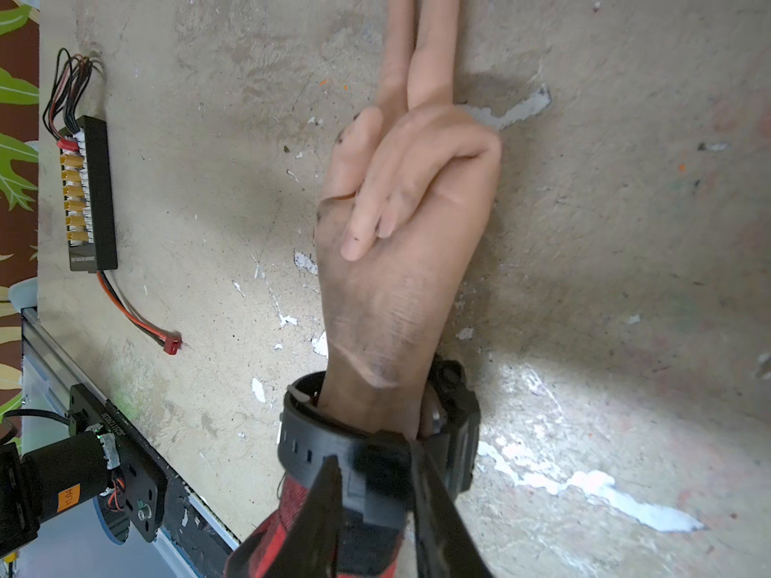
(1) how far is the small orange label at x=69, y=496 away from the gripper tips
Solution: 39 cm
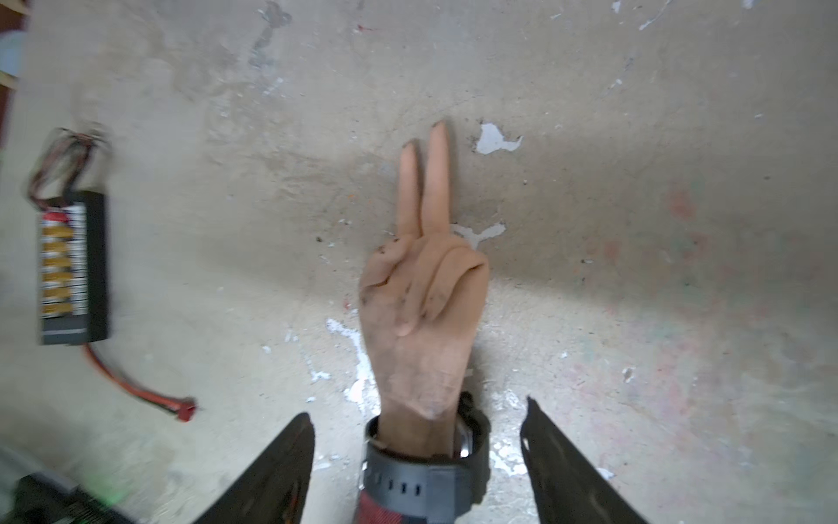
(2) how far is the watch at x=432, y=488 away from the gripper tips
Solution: 7 cm
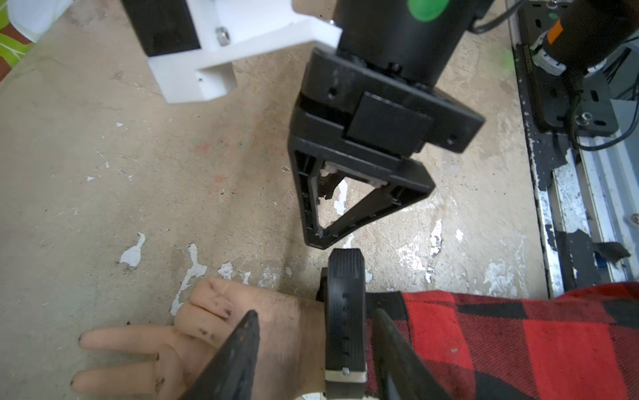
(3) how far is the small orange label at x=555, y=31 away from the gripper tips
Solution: 38 cm
